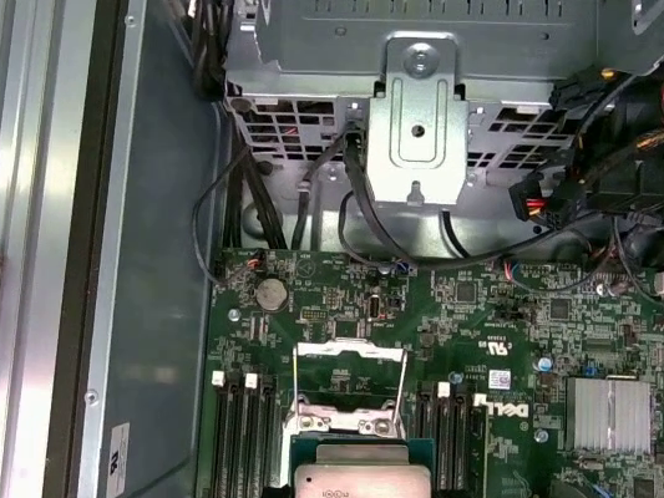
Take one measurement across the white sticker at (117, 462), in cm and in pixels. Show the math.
Physical size ≈ 3.0 cm
Opposite edges: (115, 496), (120, 424)
Size in the image = √((120 − 115)² + (496 − 424)²) = 72 px
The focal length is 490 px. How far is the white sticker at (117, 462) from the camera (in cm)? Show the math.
Depth = focal length × physical size ÷ size in the image = 490 × 3.0 ÷ 72 = 20.4 cm
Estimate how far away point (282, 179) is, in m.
0.34
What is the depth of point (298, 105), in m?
0.26
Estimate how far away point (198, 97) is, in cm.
27.7
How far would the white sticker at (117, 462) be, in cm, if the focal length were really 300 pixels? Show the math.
Depth = focal length × physical size ÷ size in the image = 300 × 3.0 ÷ 72 = 12.5 cm
